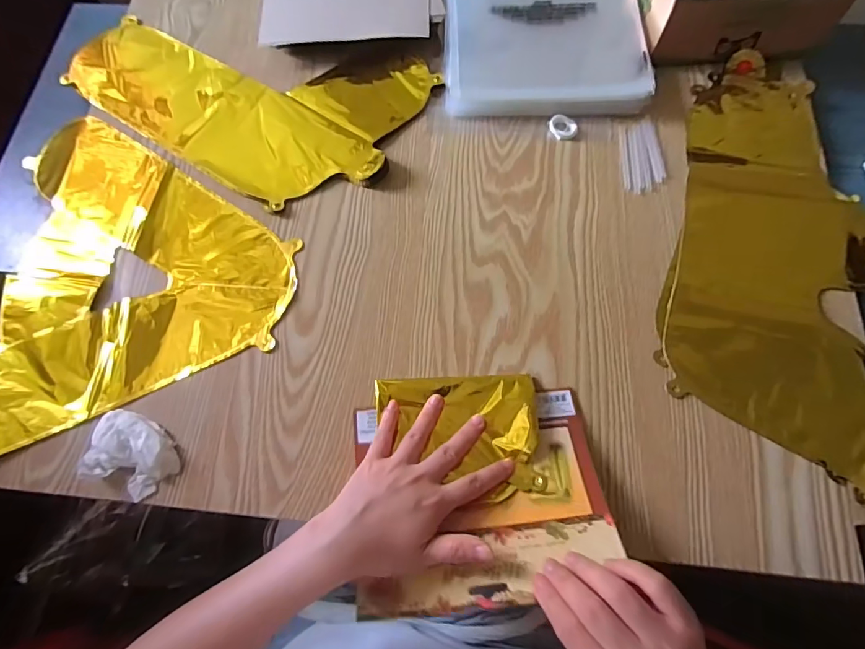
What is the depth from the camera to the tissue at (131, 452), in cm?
39.0
